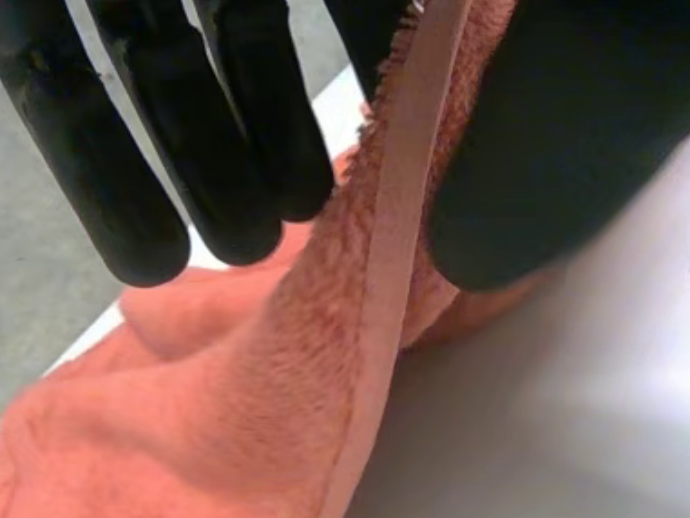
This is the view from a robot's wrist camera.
whats closer to the camera the point at (8, 239) or the point at (330, 20) The point at (8, 239).
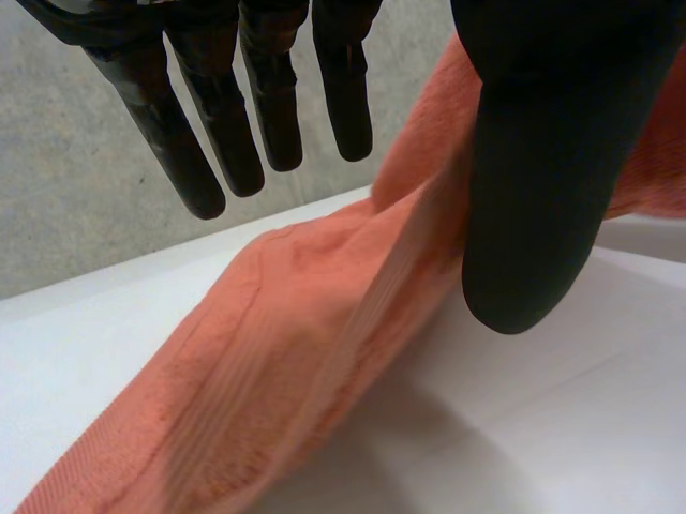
whats closer to the camera the point at (422, 63) or the point at (651, 320) The point at (651, 320).
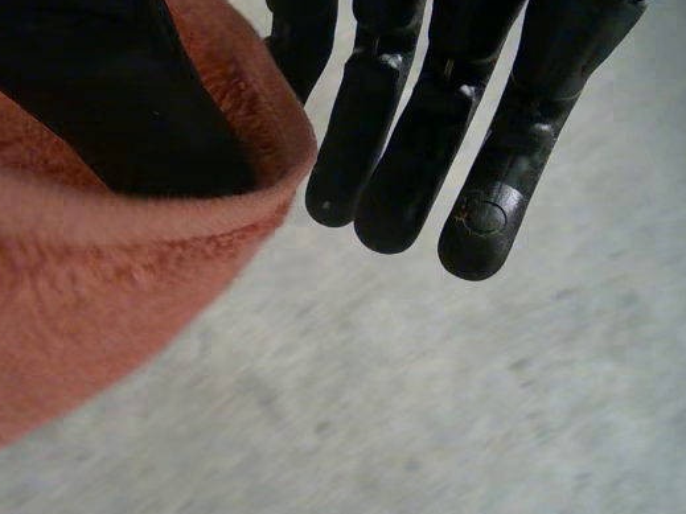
whats closer to the camera the point at (598, 469) or the point at (633, 102) The point at (598, 469).
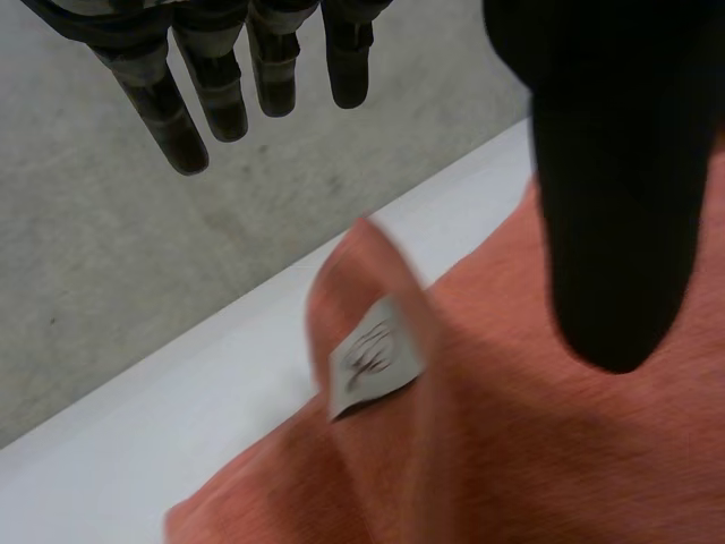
whats closer to the camera the point at (492, 100) or the point at (196, 211) The point at (196, 211).
